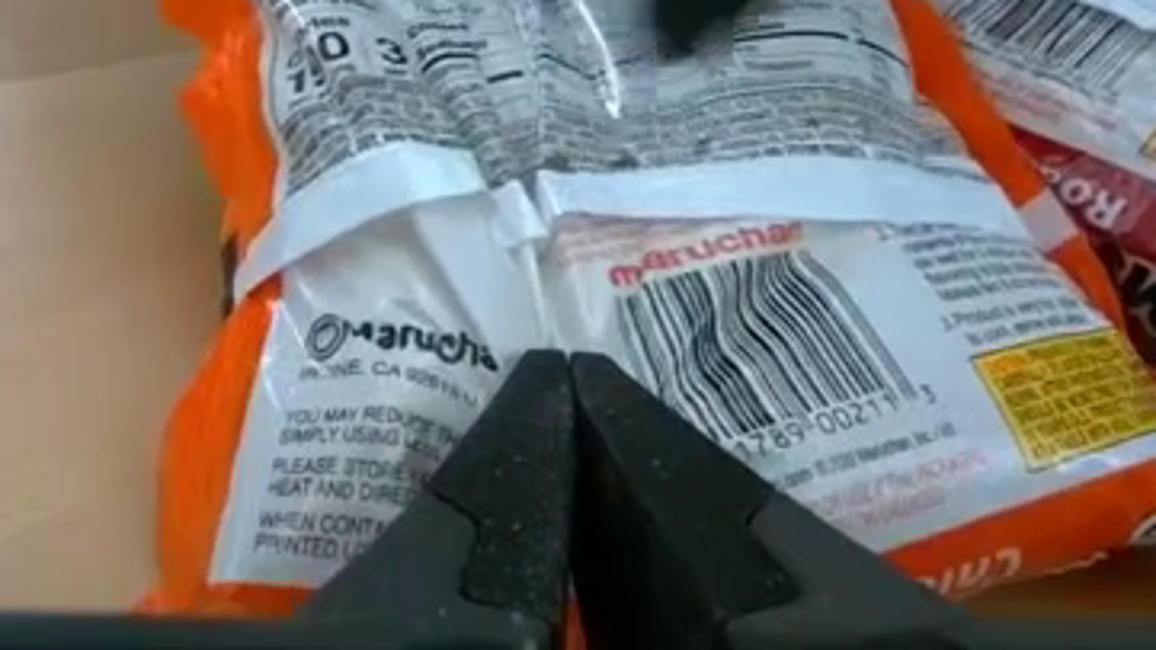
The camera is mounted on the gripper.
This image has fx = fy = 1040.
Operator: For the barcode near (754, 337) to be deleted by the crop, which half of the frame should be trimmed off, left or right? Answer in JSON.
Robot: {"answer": "right"}
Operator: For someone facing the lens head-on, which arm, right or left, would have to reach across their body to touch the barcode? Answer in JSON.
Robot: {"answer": "right"}
